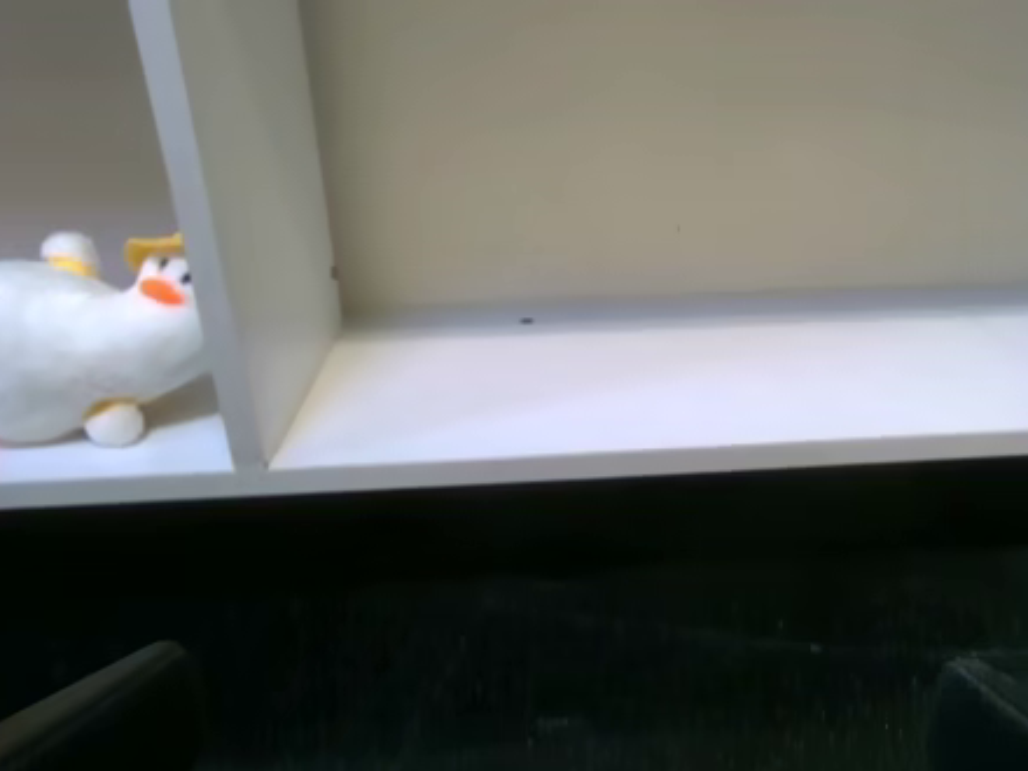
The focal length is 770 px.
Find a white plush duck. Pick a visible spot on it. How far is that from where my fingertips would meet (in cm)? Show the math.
Where the fingertips would meet: at (566, 663), depth ≈ 9.9 cm
White plush duck: at (61, 349), depth ≈ 30.1 cm
Ahead = object depth − fingertip depth = 30.1 − 9.9 = 20.2 cm
Right of the fingertips ≈ -19.9 cm
Down from the fingertips ≈ -6.2 cm
Straight-line distance = √(ahead² + right² + down²) = √(20.2² + (-19.9)² + (-6.2)²) = 29.0 cm
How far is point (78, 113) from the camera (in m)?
0.408
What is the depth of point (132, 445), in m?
0.321
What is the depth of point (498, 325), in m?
0.445
